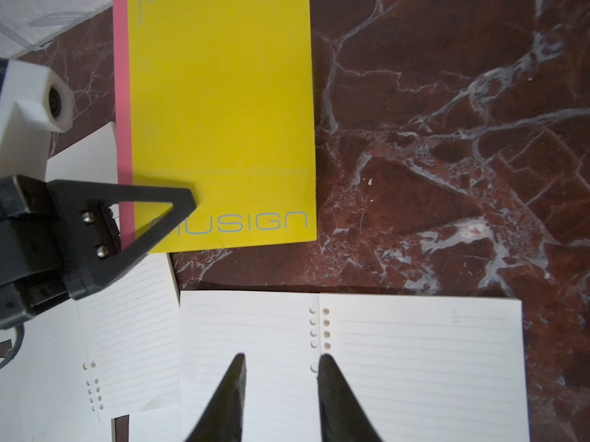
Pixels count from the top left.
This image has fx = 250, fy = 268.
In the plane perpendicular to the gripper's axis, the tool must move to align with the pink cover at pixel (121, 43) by 12 cm to the left and 12 cm up.
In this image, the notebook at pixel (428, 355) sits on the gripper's right.
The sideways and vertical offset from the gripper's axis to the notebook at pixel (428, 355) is 12 cm to the right and 9 cm down.
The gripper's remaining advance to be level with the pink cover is 15 cm.
